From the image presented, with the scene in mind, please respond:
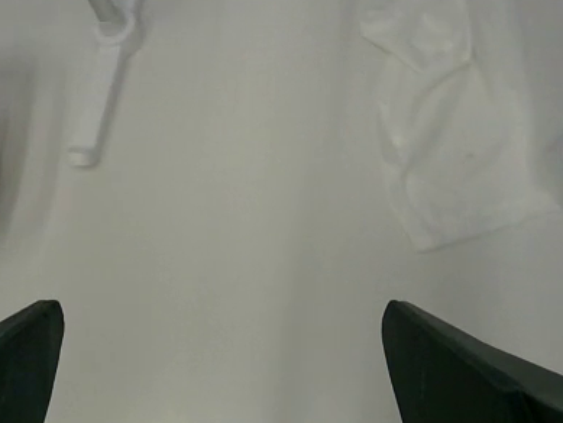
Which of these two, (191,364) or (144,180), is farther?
(144,180)

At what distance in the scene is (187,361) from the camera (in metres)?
0.52

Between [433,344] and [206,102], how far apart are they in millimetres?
551

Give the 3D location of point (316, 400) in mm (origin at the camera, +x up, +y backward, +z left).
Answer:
(-163, -485, -30)

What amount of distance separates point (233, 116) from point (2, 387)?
534 mm

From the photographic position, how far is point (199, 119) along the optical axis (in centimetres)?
62.6

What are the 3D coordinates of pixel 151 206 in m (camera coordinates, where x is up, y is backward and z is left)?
(0.005, -0.591, 0.138)

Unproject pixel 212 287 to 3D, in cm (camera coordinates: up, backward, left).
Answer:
(-7.4, -54.3, 6.8)

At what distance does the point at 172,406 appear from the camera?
0.50 metres

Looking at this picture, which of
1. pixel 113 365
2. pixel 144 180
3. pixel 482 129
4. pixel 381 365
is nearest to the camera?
pixel 381 365

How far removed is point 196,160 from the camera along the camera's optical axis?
0.61 metres

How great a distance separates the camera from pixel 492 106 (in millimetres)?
569

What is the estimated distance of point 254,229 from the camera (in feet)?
1.84

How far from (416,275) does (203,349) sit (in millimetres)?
205

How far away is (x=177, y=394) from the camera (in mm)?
506

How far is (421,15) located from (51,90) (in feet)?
1.44

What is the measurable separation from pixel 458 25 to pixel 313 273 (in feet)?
0.98

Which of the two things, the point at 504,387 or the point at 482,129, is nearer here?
the point at 504,387

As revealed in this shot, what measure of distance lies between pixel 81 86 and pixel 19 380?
62.4 centimetres

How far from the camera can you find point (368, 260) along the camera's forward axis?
0.53 metres

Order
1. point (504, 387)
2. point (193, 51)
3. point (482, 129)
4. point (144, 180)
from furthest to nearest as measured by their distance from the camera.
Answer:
1. point (193, 51)
2. point (144, 180)
3. point (482, 129)
4. point (504, 387)

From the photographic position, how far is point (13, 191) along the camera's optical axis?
24.81 inches
